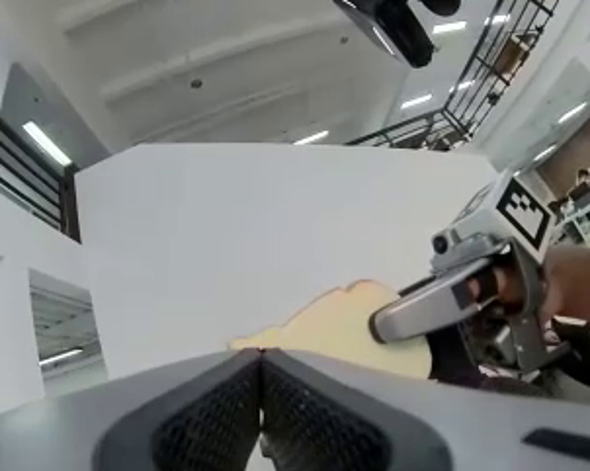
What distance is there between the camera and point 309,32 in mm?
5126

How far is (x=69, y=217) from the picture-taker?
92.91 inches

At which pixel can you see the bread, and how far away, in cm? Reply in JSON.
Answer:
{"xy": [327, 319], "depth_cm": 21.2}

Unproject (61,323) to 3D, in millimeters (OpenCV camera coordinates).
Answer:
(-2969, 1230, 3074)

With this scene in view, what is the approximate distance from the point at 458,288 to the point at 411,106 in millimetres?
9348

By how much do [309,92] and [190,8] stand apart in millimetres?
3483

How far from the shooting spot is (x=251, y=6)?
164.67 inches

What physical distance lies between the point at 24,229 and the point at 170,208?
1.22 m

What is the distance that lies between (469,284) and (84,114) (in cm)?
466.3

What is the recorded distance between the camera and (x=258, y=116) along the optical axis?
653.8 cm

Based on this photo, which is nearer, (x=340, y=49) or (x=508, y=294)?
(x=508, y=294)

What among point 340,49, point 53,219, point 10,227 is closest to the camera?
point 10,227

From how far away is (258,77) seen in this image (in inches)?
219.01

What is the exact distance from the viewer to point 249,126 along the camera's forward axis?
6658 mm

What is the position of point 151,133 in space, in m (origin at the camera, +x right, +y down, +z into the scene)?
(-2.989, -2.131, 5.488)

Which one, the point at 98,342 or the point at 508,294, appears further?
the point at 98,342

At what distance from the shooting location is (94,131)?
350.9 cm

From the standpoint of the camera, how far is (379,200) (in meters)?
2.66
